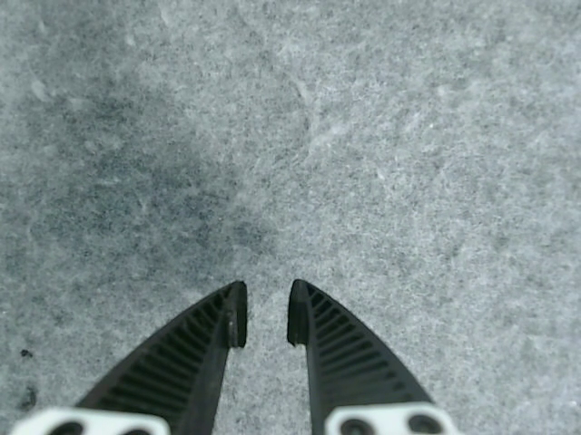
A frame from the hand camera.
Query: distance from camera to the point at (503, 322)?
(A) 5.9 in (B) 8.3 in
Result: A
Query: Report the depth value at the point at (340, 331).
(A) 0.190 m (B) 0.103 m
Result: B
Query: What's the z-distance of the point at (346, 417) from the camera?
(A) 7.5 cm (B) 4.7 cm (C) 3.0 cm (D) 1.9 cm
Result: A
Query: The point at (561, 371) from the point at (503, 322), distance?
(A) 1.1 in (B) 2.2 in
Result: A
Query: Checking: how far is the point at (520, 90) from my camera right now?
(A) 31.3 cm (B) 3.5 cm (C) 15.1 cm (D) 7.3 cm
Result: C
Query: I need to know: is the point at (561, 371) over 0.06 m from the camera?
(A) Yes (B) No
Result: A
